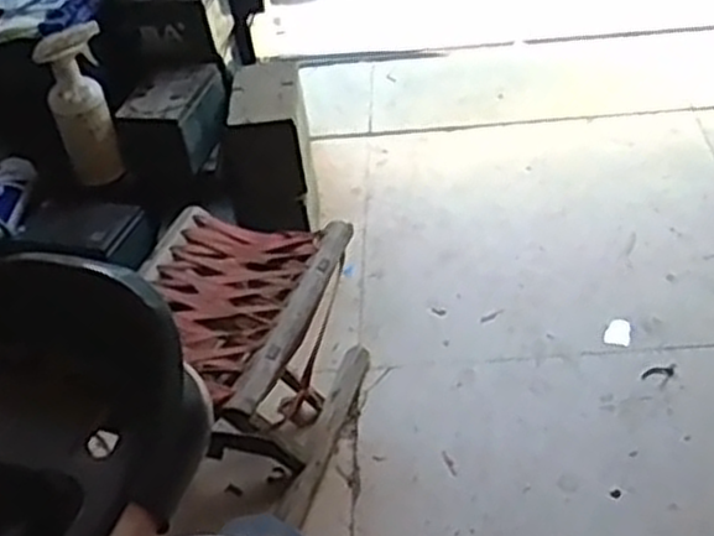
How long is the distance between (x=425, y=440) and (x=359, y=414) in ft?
0.324

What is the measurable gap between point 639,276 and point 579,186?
213 mm

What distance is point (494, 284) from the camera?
131.3 cm

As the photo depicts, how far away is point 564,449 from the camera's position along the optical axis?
1089 mm

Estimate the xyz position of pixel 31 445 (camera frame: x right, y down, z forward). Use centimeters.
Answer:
(-15.8, 8.6, 46.0)

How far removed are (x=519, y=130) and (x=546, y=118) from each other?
0.114 m

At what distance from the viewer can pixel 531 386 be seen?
116.9 centimetres

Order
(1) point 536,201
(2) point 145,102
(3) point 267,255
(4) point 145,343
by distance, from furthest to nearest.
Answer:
(1) point 536,201 > (2) point 145,102 > (3) point 267,255 > (4) point 145,343

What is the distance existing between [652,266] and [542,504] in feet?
1.412

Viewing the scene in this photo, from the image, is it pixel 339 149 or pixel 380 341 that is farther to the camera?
pixel 339 149

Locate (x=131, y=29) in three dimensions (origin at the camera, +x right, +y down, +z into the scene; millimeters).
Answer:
(-319, -339, 1292)

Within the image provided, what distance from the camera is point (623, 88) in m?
1.588

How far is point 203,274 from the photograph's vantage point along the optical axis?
106.7 centimetres

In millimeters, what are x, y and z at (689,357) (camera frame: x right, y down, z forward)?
(429, 115, 1158)

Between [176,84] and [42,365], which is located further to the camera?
[176,84]

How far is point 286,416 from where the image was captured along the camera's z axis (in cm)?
117.8

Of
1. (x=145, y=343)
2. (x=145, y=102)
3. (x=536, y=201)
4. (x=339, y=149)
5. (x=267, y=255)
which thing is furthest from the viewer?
(x=339, y=149)

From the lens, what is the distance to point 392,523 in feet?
3.440

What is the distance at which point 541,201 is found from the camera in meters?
1.426

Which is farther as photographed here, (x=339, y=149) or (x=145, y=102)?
(x=339, y=149)

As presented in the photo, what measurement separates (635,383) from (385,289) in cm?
38.0

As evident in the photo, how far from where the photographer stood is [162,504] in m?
0.449

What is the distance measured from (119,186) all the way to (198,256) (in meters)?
0.278
